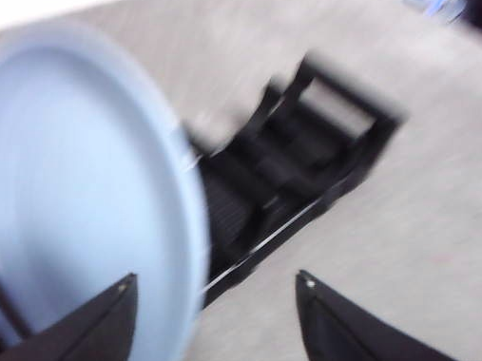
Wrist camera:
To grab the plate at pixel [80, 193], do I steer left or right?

I'd say left.

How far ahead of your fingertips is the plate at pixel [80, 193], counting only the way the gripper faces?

Roughly 11.3 cm.

